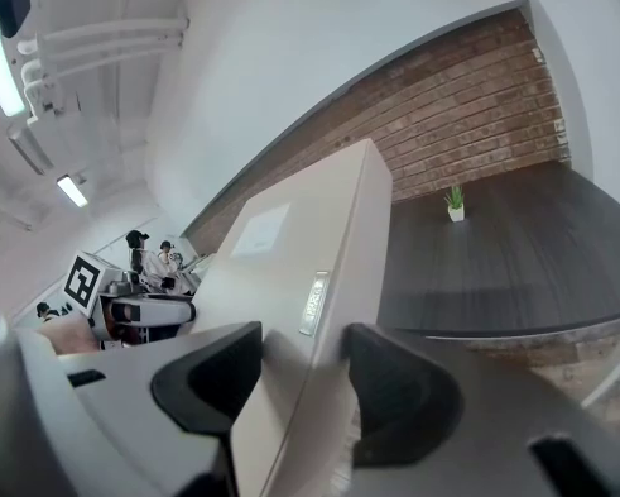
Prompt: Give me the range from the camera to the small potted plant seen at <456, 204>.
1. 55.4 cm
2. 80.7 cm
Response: 1.

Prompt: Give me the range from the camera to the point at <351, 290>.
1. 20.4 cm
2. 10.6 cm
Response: 2.

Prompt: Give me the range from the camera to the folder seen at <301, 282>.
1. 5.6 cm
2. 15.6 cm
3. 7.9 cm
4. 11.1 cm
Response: 4.

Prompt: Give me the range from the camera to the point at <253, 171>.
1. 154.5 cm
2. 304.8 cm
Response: 1.

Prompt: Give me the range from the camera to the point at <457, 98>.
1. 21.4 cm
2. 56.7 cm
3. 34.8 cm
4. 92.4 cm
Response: 2.

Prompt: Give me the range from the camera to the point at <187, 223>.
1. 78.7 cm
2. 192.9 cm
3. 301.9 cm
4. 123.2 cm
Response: 3.

